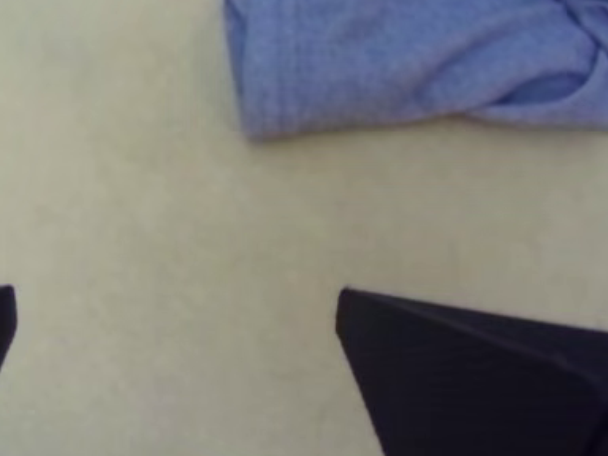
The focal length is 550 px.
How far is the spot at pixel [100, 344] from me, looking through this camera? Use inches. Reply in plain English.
The camera is 8.3 inches from the spot at pixel [100, 344].
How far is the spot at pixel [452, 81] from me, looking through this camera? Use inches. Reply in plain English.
The camera is 8.0 inches from the spot at pixel [452, 81].
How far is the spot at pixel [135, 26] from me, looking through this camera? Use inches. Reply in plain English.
The camera is 8.5 inches from the spot at pixel [135, 26].
